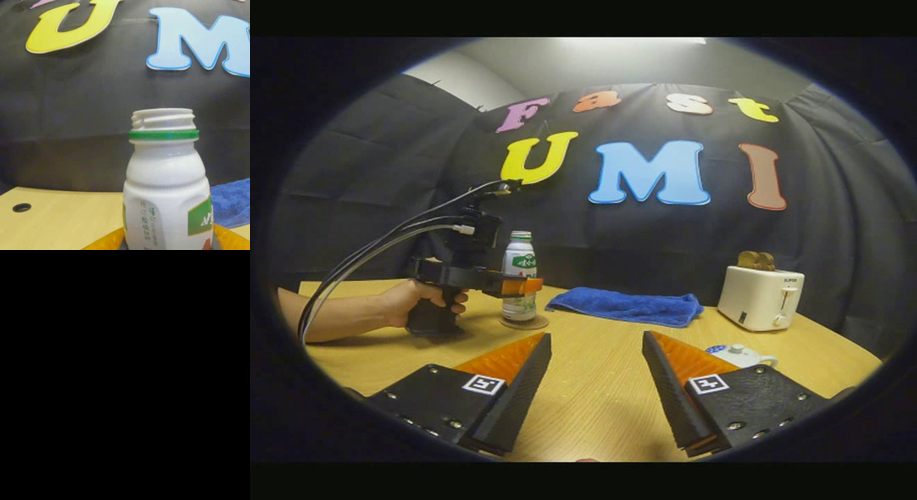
the surface at (x=86, y=161) depth value:
425 mm
the surface at (x=186, y=154) depth value:
81 mm
the surface at (x=175, y=42) depth value:
393 mm
the surface at (x=47, y=53) depth value:
445 mm
the surface at (x=86, y=132) depth value:
423 mm
the surface at (x=128, y=242) depth value:
86 mm
est. distance the surface at (x=86, y=132) to the surface at (x=86, y=161):
86 mm
